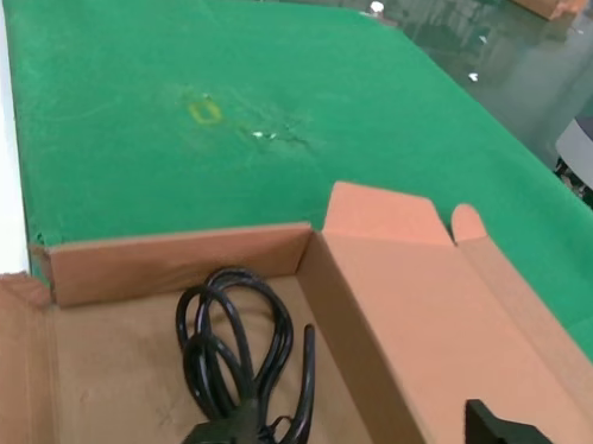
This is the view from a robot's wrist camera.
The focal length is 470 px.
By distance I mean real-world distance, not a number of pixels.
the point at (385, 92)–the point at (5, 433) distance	0.57 m.
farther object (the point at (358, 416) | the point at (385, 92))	The point at (385, 92).
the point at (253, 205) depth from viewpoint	0.43 m.
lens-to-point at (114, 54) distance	0.55 m.
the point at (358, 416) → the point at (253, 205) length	0.21 m.
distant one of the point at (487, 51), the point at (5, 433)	The point at (487, 51).
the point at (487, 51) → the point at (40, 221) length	3.53 m.
